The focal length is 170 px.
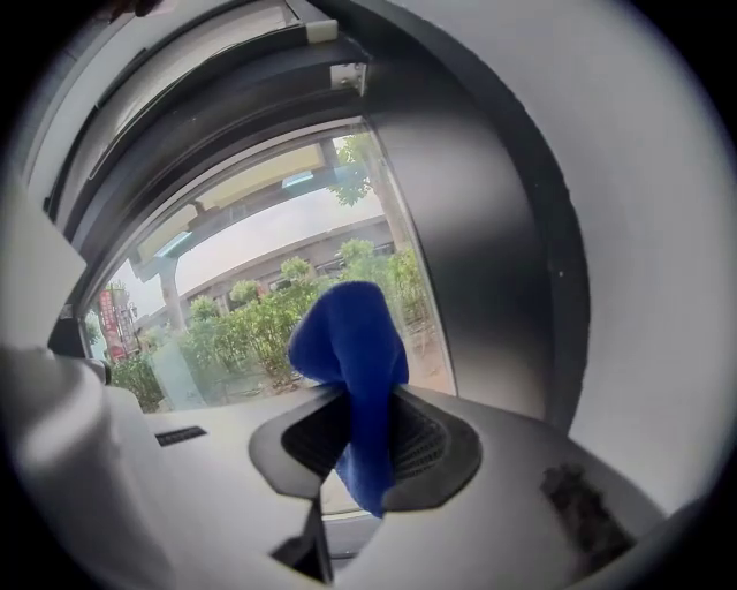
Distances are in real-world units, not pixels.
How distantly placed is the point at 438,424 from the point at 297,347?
0.303ft

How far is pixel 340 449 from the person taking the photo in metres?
0.084

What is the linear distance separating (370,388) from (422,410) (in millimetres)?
30

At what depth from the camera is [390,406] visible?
87 mm

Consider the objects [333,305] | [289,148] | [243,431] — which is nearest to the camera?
[243,431]

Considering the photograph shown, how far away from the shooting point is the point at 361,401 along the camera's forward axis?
0.086 m

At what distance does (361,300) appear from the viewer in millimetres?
102

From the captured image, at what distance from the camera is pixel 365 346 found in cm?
9.4

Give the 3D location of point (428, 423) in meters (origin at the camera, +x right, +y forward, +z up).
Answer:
(0.024, 0.061, -0.053)

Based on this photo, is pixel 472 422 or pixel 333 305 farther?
pixel 333 305

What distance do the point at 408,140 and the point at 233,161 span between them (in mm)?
193

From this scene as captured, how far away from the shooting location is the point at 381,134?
0.436 feet

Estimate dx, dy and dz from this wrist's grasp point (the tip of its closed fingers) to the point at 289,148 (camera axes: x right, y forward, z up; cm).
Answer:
(-9.0, 5.2, 22.9)

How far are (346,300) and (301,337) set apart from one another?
4.0 cm

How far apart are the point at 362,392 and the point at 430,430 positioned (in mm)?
40

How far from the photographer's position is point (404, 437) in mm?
75

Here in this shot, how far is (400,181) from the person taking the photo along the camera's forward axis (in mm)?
142

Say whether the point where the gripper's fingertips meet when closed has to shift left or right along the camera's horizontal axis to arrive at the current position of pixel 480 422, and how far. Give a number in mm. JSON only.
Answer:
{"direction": "right", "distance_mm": 50}

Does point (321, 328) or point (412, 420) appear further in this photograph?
point (321, 328)

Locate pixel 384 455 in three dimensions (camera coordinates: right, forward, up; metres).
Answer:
(0.008, 0.082, -0.096)

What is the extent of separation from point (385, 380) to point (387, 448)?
0.149 feet

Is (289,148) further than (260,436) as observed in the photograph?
Yes

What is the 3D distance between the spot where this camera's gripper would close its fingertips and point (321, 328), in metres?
0.040

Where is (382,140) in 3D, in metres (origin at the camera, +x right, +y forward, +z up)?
(0.012, 0.135, 0.152)

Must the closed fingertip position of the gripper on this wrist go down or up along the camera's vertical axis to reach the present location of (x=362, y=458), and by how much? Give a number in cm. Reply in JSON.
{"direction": "down", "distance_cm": 4.3}

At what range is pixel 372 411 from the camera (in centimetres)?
8.5

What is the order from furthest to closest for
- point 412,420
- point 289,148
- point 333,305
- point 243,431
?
point 289,148
point 333,305
point 412,420
point 243,431
